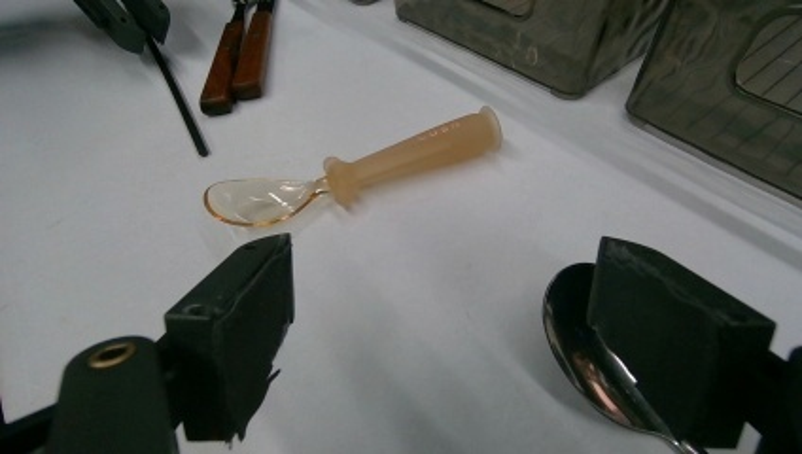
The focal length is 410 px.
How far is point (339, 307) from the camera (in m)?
0.148
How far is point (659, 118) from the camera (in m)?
0.185
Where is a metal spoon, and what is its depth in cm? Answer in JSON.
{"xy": [596, 373], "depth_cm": 11.1}
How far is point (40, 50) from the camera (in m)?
0.301
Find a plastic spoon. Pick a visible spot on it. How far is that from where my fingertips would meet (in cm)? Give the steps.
Where the fingertips would meet: pixel (433, 251), depth ≈ 11.2 cm
Plastic spoon: pixel (254, 203), depth ≈ 18.5 cm
Forward = object depth - fingertip depth = 18.5 - 11.2 = 7.3 cm
Right of the fingertips ≈ -7.4 cm
Down from the fingertips ≈ -1.7 cm
Straight-line distance = √(forward² + right² + down²) = √(7.3² + (-7.4)² + (-1.7)²) = 10.5 cm
